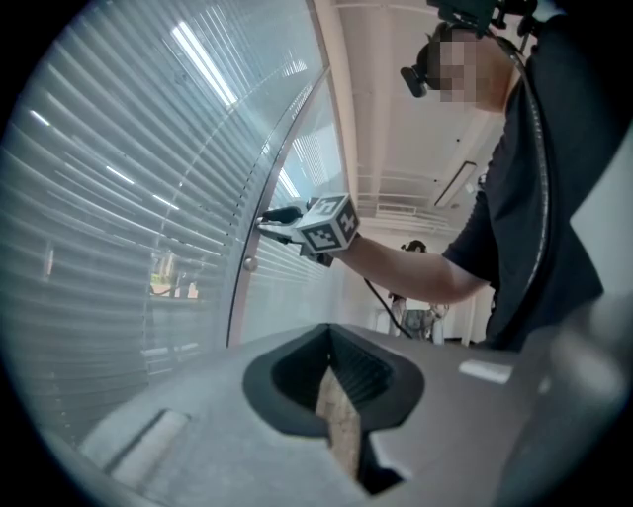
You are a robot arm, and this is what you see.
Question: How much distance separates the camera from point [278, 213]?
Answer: approx. 12.7 inches

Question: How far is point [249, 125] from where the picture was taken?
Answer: approx. 10.7 inches

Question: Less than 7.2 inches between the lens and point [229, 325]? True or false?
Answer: false

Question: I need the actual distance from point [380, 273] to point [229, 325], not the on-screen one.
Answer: approx. 13.8 inches

